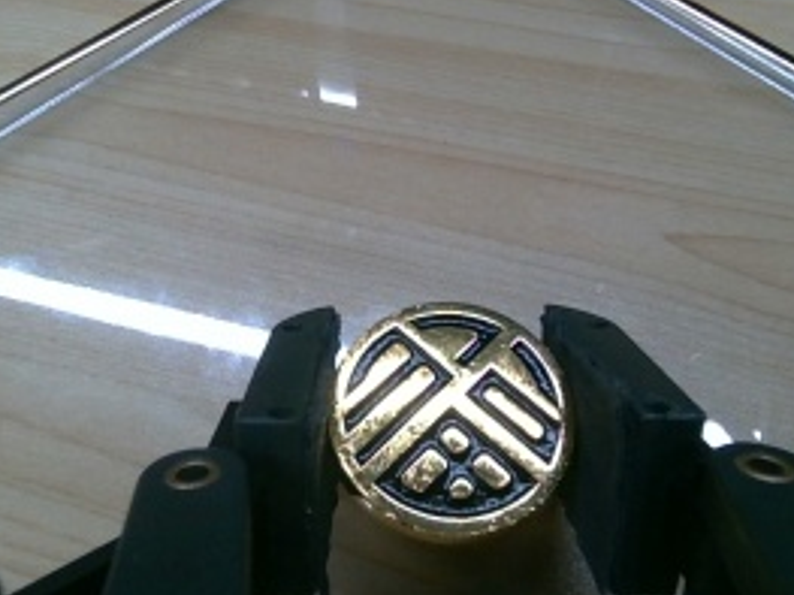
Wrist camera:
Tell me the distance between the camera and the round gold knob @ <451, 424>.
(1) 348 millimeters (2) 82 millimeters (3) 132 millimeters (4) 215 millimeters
(2) 82 millimeters
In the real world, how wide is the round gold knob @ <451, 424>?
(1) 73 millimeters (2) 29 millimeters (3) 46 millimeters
(2) 29 millimeters
